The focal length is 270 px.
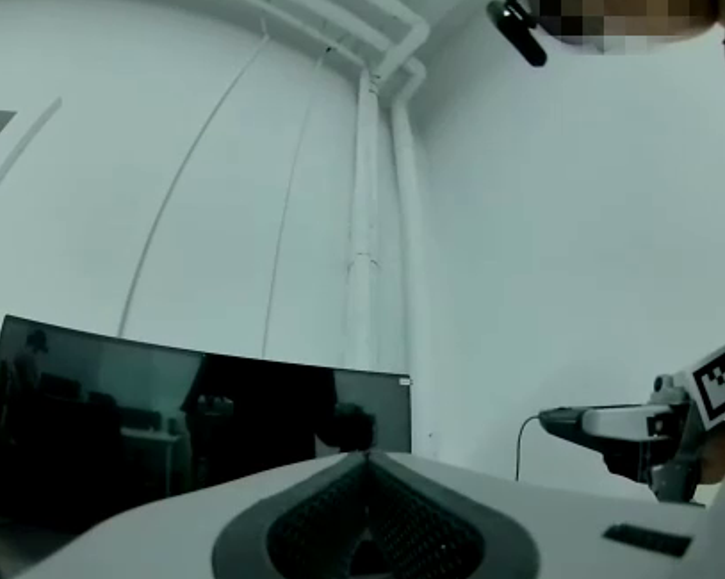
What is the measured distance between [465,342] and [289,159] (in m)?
0.880

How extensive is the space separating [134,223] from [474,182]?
3.977ft

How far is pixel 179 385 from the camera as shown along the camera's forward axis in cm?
28.1

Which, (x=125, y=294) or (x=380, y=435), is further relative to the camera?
(x=125, y=294)

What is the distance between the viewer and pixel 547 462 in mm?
573

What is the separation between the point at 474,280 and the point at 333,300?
1.857 feet

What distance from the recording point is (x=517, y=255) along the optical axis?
2.840ft

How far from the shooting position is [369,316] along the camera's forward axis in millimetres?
649

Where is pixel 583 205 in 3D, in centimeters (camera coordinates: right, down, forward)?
(69.9, -29.1, 71.2)

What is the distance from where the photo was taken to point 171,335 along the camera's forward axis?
18.89 inches

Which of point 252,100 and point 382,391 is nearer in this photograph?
point 382,391

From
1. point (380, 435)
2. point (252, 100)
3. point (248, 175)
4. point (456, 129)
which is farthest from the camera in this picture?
point (456, 129)

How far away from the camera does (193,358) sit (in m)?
0.302

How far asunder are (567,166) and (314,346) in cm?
102.6

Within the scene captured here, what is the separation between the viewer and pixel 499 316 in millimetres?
859

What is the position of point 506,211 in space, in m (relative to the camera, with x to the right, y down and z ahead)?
(0.543, -0.311, 0.948)

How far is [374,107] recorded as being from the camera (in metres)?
1.153

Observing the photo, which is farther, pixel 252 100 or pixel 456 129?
pixel 456 129

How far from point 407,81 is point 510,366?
152.0 centimetres

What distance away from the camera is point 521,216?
0.892m

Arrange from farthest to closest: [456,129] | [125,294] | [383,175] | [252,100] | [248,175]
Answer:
[456,129]
[383,175]
[252,100]
[248,175]
[125,294]

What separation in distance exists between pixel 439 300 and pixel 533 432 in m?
0.558

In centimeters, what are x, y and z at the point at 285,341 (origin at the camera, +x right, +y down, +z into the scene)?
(-18.2, 12.0, 61.5)
